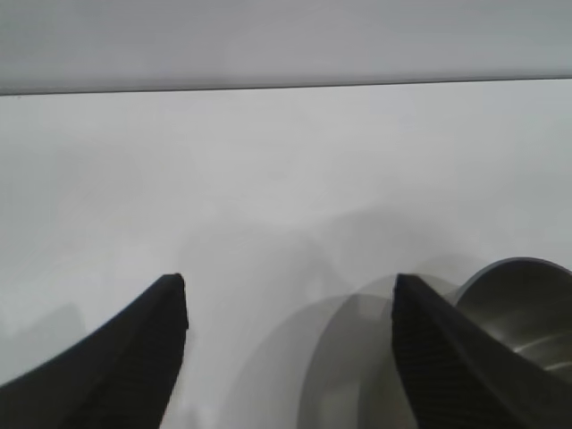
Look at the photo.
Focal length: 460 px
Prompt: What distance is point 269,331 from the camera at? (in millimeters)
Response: Around 269 mm

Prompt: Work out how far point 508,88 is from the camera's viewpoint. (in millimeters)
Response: Around 539 mm

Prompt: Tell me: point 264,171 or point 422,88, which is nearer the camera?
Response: Point 264,171

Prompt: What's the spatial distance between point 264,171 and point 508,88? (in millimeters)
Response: Around 373 mm

